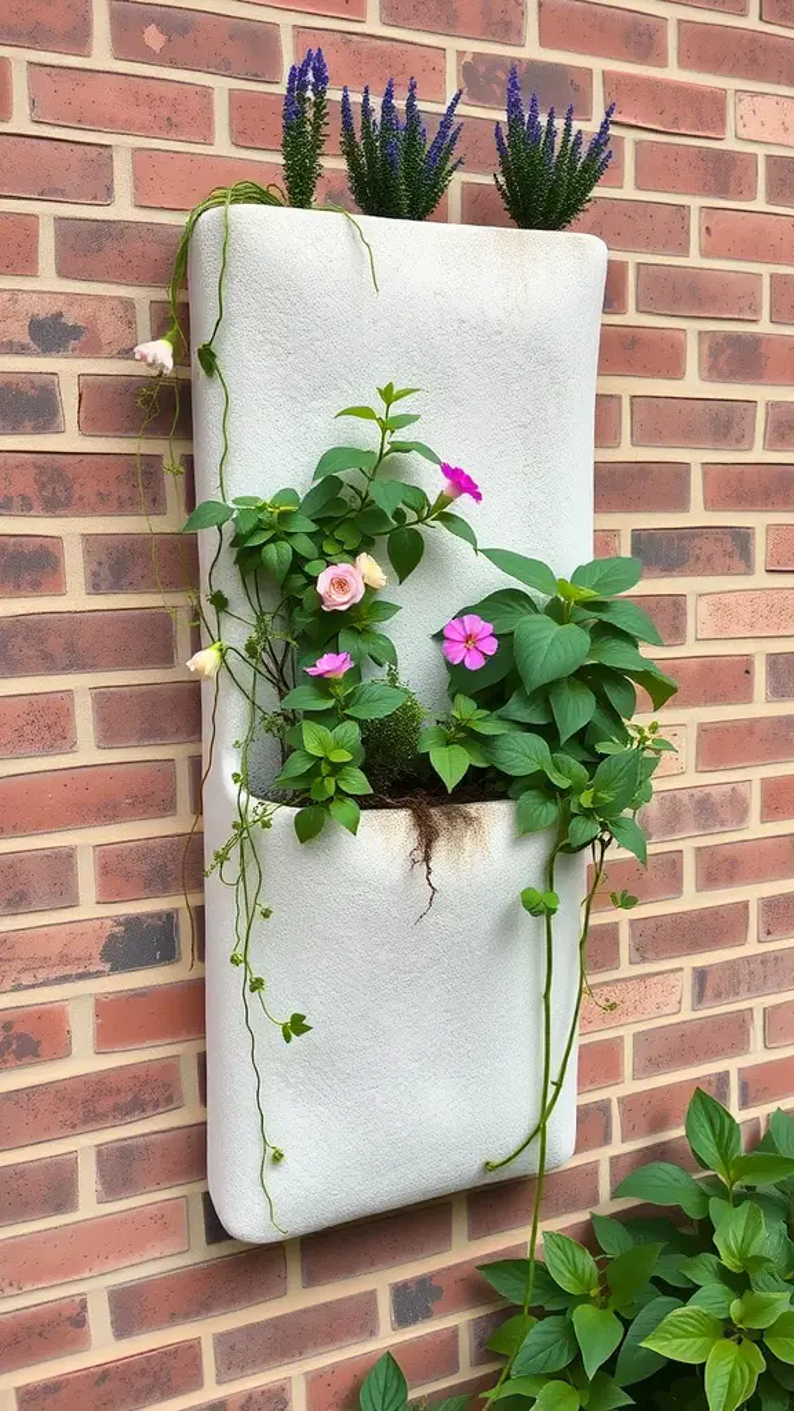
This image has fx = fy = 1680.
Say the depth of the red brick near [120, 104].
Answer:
Depth: 173.8cm.
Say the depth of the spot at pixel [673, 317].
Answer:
Depth: 205.8cm.
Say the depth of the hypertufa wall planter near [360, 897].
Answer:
Depth: 174.4cm.
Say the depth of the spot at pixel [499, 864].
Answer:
Depth: 179.9cm.
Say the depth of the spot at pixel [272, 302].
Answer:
Depth: 172.0cm.
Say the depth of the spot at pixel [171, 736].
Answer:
Depth: 182.2cm.
